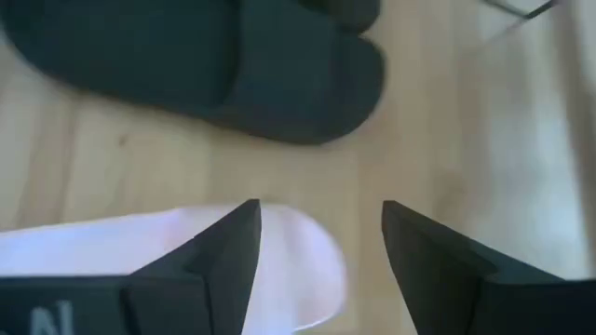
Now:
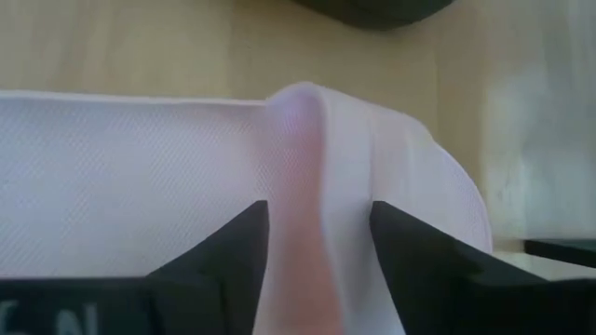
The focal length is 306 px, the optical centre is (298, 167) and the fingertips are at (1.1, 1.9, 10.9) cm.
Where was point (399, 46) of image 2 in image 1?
[327, 155]
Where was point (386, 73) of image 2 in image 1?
[318, 175]
